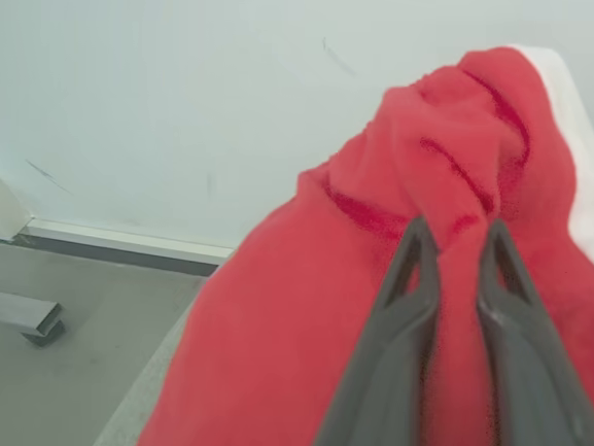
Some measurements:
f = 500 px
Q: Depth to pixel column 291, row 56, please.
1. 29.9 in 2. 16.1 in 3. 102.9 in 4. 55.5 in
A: 2. 16.1 in
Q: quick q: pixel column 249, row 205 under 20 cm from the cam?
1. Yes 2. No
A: 2. No
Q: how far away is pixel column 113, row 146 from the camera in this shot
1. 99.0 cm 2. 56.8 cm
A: 2. 56.8 cm
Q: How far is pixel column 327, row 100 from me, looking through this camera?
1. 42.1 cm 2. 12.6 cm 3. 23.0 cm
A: 1. 42.1 cm
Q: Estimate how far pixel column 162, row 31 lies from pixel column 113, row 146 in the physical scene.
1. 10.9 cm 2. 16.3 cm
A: 2. 16.3 cm
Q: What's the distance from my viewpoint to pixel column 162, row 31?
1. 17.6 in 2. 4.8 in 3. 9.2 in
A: 1. 17.6 in
